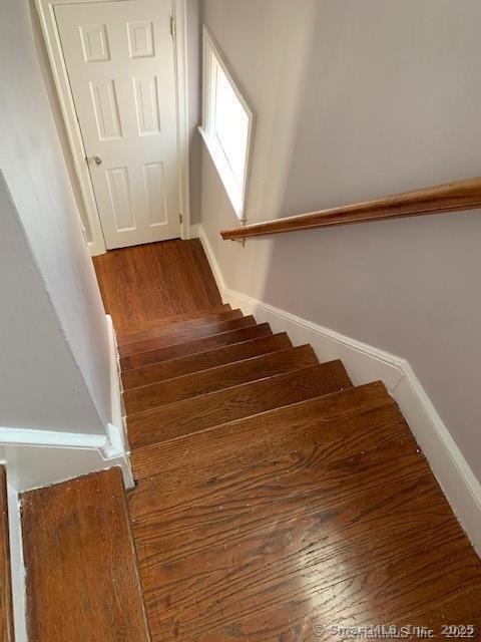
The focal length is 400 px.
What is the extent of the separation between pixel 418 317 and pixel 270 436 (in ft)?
1.85

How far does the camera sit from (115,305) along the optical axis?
3.38 metres

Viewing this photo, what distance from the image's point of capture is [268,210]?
81.9 inches

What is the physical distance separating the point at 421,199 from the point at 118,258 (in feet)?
10.5

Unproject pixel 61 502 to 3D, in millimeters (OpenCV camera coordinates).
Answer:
(-402, 407, 910)

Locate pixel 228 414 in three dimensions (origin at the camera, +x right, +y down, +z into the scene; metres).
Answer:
(-0.04, 0.34, 1.48)

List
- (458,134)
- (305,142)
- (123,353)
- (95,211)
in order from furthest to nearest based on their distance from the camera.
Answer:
(95,211) → (123,353) → (305,142) → (458,134)

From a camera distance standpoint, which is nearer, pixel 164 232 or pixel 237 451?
pixel 237 451

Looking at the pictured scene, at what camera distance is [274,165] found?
74.9 inches

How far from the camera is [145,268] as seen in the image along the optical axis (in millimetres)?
3668

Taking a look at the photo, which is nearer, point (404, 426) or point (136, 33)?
point (404, 426)

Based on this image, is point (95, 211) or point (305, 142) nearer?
point (305, 142)

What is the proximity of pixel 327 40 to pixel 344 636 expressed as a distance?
1676mm

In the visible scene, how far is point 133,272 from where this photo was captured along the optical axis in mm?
3627

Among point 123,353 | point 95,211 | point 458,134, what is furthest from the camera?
point 95,211

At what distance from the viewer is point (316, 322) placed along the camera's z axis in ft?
5.99

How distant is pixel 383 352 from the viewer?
137 cm

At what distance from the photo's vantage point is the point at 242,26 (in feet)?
6.51

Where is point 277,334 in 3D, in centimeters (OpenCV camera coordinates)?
(19, 7, 215)

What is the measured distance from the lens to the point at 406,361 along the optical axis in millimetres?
1271

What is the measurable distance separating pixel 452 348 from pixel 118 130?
288 centimetres

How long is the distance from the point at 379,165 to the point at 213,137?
2108mm

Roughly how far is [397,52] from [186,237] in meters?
3.01
